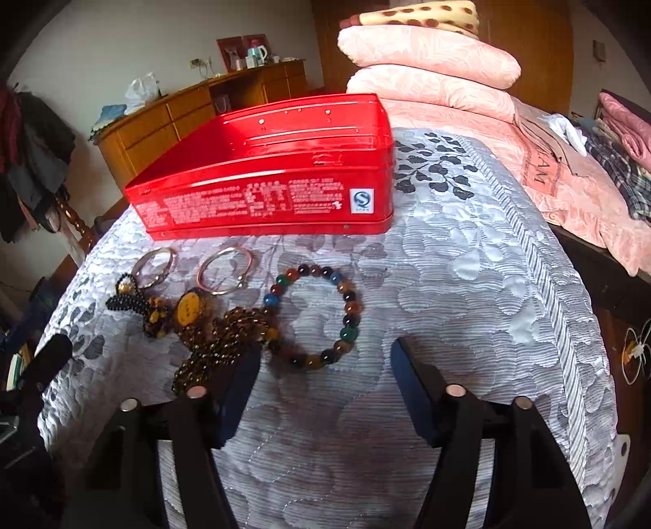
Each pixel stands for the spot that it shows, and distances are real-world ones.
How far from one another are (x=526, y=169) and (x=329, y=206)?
2.319ft

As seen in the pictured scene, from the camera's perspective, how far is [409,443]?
0.301 feet

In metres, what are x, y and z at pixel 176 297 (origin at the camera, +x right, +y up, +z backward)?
(-0.114, -0.016, -0.167)

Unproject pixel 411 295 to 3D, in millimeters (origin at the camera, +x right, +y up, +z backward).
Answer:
(52, -11, -145)

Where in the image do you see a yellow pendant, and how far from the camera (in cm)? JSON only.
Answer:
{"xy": [189, 311], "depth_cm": 14.6}

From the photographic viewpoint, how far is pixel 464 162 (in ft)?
0.837

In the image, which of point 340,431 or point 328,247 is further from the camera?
point 328,247

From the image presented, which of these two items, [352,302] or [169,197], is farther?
[169,197]

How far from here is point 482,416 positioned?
5.8 cm

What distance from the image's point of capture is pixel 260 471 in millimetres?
90

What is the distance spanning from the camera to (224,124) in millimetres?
319

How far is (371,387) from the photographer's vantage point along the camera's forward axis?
11.4cm

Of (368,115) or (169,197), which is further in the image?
(368,115)

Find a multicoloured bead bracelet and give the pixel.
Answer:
(322, 313)

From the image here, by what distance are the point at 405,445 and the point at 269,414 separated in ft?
0.222

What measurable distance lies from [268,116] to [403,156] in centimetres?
20.9

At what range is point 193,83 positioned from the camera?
1.455 metres

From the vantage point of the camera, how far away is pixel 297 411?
0.360ft

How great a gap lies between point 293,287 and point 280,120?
0.292m
